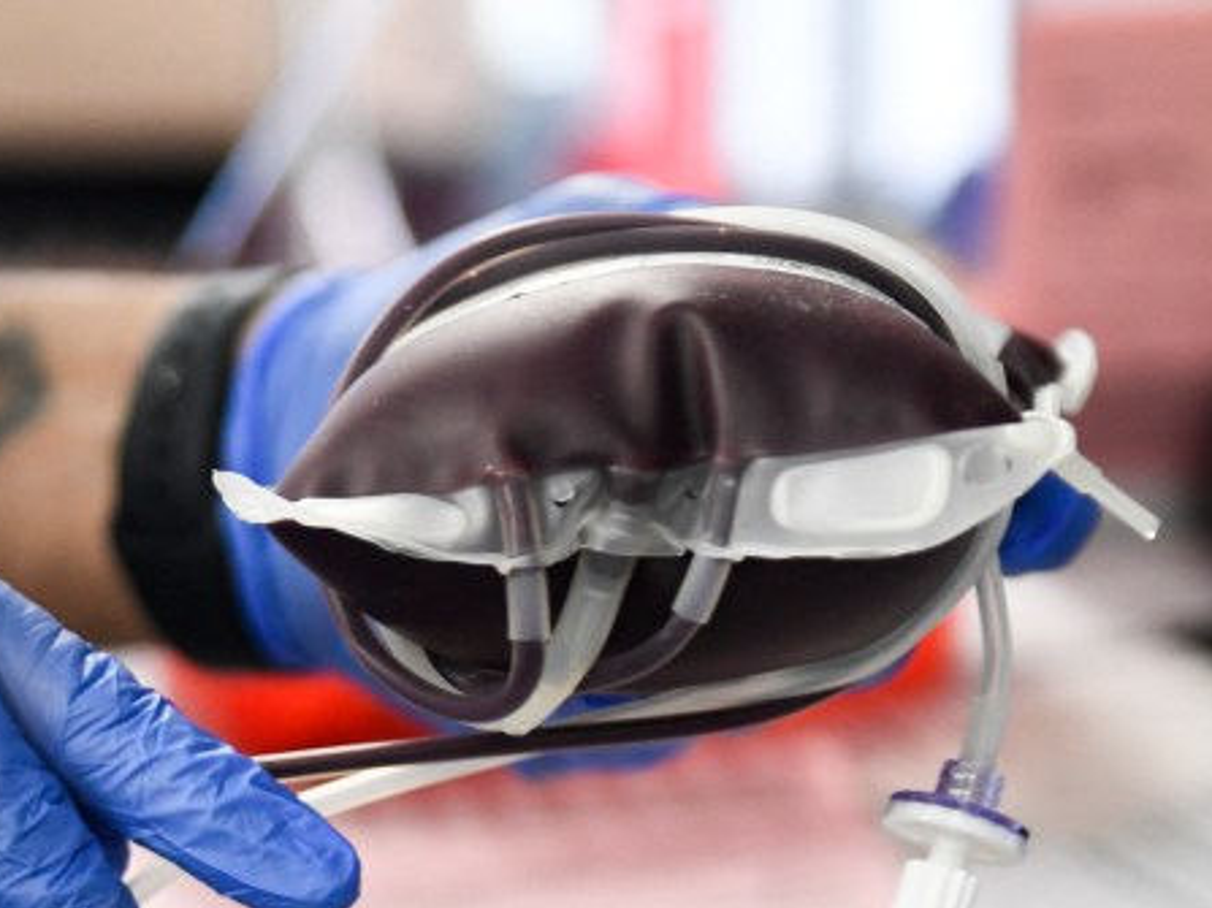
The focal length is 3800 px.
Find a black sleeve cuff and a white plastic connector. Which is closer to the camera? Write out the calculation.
Black sleeve cuff: at (180, 472), depth ≈ 73.8 cm
White plastic connector: at (947, 860), depth ≈ 55.1 cm
Depths: 55.1 < 73.8
Answer: white plastic connector
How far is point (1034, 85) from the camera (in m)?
0.91
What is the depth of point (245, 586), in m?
0.72
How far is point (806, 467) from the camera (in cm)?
50.8
